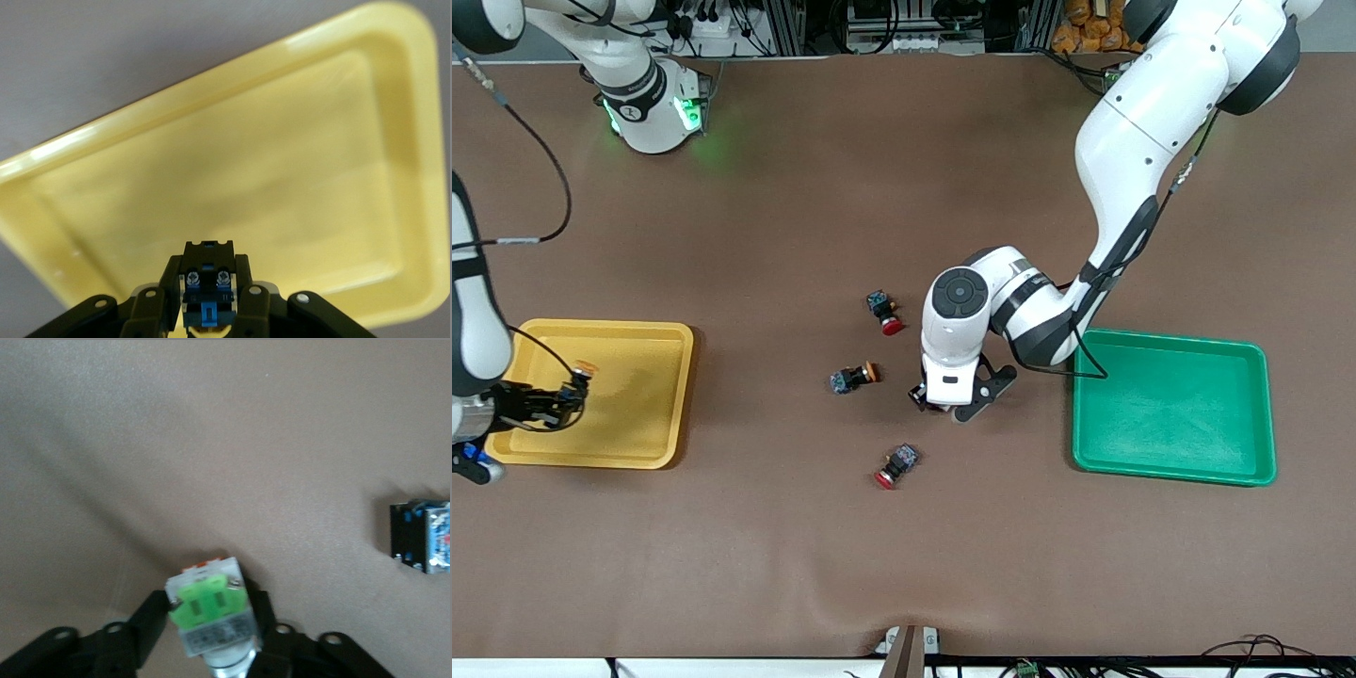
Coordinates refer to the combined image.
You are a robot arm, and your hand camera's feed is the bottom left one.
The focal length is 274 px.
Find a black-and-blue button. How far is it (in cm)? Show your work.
Position in the image: (423, 536)
Edges: (419, 500), (419, 569)
Apparent size = 569 - 500 = 69 px
Real size ~ 3.6 cm
Distance from the camera = focal length * real size / apparent size = 274 * 3.6 / 69 = 14.3 cm
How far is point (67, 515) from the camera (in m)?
0.14
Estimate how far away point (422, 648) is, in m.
0.17
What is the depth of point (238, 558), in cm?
15.3
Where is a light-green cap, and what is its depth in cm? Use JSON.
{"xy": [209, 615], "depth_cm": 12.2}
